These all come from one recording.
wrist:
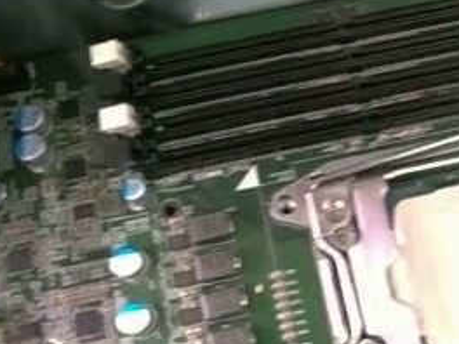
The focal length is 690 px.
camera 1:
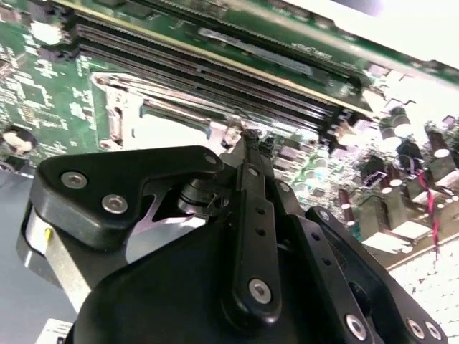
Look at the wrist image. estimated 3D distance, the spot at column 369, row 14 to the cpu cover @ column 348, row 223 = 0.066 m
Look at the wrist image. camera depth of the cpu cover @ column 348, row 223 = 0.188 m
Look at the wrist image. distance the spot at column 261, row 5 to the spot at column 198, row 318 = 0.096 m
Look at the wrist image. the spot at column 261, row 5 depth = 0.214 m
